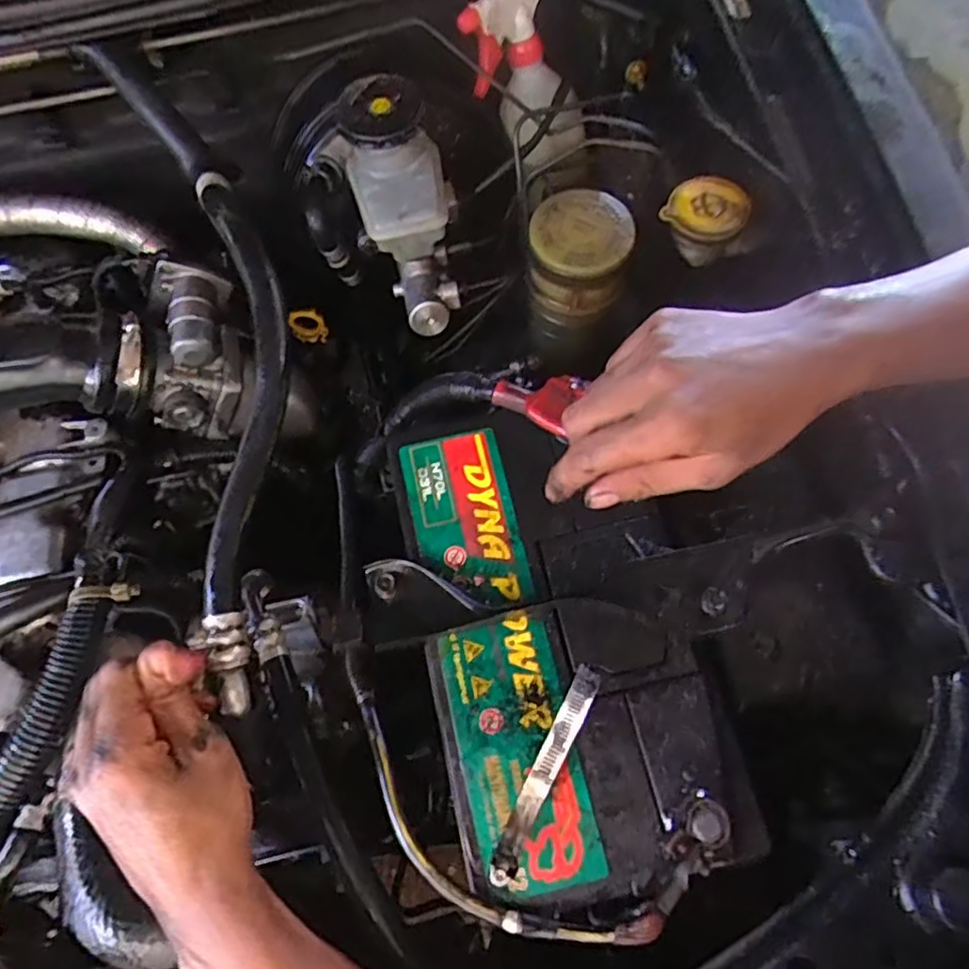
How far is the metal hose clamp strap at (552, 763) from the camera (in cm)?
33.7
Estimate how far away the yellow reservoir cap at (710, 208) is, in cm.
49.4
